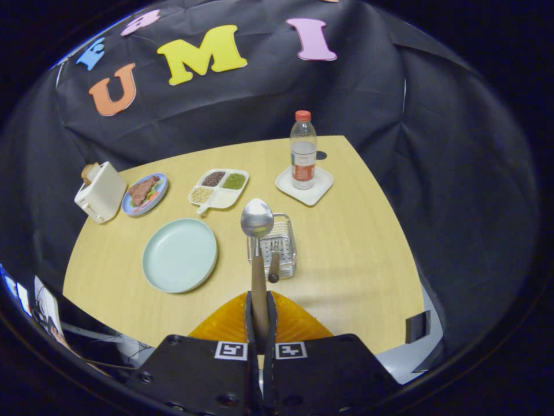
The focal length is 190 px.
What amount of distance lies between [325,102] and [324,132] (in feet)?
0.56

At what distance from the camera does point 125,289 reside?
0.995ft

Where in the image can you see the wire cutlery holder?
(280, 245)

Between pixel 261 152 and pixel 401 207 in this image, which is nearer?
pixel 261 152

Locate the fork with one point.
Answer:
(273,268)

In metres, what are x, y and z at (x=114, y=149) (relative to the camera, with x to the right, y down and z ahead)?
(-0.875, -0.379, 0.659)

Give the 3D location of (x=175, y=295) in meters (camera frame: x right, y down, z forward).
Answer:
(-0.212, 0.212, 0.306)

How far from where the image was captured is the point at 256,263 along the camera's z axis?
0.516 ft

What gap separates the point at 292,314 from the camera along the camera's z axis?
9.7 centimetres

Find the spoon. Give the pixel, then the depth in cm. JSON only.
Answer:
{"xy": [255, 234], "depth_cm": 20.1}

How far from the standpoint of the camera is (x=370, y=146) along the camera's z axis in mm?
807

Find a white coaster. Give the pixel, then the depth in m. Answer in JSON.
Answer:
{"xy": [318, 191], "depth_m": 0.464}

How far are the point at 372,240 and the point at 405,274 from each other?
12.1 cm

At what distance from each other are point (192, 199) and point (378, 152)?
2.921 feet

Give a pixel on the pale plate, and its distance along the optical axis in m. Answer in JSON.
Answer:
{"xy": [180, 255], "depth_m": 0.374}

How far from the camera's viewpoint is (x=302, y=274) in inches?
12.92

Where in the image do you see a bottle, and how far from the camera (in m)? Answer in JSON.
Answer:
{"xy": [303, 150], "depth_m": 0.376}

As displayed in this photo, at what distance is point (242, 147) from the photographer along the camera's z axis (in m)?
0.67

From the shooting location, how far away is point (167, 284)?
320mm

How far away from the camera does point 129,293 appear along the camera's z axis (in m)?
0.30

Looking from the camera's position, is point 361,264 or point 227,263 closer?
point 361,264

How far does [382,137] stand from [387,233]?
2.191 feet

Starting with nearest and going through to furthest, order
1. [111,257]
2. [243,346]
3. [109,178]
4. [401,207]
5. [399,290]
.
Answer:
[243,346]
[399,290]
[111,257]
[109,178]
[401,207]
